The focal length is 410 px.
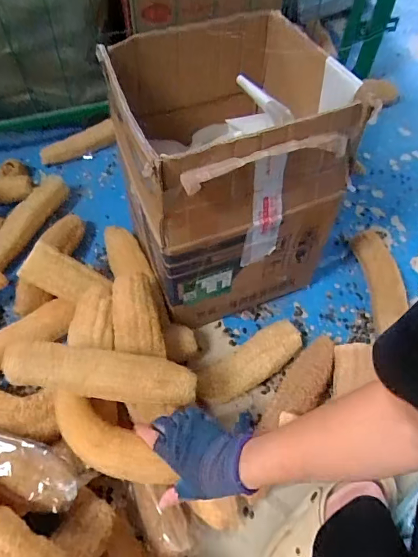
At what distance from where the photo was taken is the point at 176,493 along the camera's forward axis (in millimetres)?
536

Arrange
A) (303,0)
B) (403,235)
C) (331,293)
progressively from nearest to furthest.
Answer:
1. (331,293)
2. (403,235)
3. (303,0)

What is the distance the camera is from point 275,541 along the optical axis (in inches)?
24.19

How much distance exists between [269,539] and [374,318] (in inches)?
16.32

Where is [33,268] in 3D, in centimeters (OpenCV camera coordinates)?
(-30.7, -1.8, 71.1)

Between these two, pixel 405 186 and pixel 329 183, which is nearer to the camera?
pixel 329 183

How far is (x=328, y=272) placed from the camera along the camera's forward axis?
35.53 inches

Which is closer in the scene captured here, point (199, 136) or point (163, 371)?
point (163, 371)

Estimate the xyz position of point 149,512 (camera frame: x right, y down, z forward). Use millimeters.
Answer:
(-85, 330, 609)

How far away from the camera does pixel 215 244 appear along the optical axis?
603 mm

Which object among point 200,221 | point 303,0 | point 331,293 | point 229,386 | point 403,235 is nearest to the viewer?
point 200,221

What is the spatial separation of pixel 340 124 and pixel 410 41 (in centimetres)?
121.7

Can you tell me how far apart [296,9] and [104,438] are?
1331 mm

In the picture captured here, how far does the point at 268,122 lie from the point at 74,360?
1.740 feet

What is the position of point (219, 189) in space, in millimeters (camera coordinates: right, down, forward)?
(13, -115, 522)

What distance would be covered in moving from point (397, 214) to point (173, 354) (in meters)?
0.635

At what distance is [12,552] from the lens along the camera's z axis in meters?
0.458

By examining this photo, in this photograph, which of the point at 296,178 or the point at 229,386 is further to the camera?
the point at 229,386

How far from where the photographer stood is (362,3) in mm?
1055

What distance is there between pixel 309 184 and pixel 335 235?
1.286 ft

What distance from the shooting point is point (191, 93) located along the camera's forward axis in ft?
2.607

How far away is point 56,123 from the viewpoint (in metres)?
1.098

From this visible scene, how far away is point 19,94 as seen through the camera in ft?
3.224
